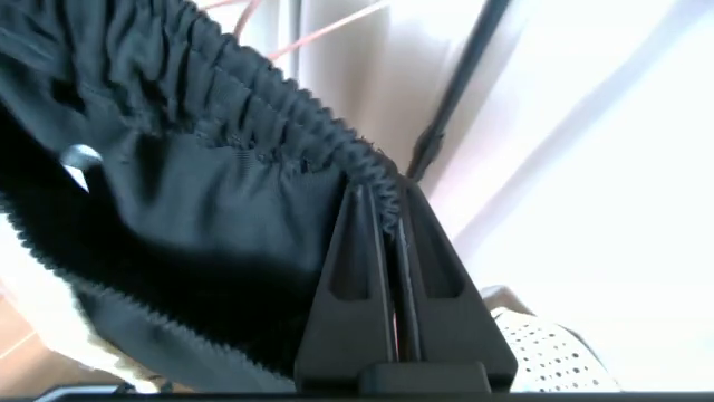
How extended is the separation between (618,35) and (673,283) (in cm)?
44.8

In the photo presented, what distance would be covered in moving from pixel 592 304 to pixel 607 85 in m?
0.512

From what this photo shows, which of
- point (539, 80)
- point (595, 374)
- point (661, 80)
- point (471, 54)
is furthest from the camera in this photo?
point (595, 374)

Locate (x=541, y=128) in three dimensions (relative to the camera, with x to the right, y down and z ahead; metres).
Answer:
(0.339, -0.132, 0.656)

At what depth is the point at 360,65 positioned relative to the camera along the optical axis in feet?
2.585

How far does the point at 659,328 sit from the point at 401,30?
31.05 inches

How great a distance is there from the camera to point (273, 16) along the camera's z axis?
2.797 feet

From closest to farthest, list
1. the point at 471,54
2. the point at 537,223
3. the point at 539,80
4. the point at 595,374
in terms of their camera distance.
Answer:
the point at 471,54 → the point at 539,80 → the point at 537,223 → the point at 595,374

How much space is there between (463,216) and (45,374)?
3.957ft

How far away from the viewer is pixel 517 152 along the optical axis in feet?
2.353

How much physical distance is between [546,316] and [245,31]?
1044mm

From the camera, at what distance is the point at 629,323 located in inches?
30.96

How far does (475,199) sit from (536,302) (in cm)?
32.9

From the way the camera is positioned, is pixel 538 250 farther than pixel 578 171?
Yes

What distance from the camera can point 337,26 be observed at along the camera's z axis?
2.330ft

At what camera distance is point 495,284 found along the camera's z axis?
972 mm

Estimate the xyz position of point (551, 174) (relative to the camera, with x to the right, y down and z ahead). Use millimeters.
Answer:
(359, -49, 659)

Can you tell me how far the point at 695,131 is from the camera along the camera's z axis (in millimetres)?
451

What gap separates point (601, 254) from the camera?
70.6cm

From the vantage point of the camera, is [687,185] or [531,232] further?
[531,232]

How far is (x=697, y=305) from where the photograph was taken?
2.097 feet

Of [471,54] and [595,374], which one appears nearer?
[471,54]

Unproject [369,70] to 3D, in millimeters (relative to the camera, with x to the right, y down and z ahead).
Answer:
(29, -262, 728)
